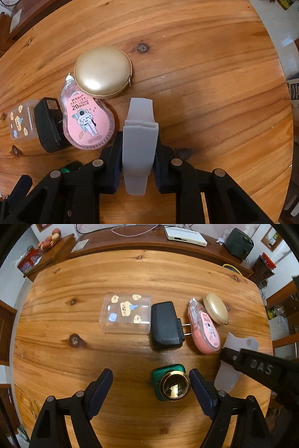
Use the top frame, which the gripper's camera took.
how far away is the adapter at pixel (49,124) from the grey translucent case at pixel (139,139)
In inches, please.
Around 4.1 inches
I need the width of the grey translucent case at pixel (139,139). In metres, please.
Around 0.019 metres
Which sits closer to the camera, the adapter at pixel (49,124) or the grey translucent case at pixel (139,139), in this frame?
The grey translucent case
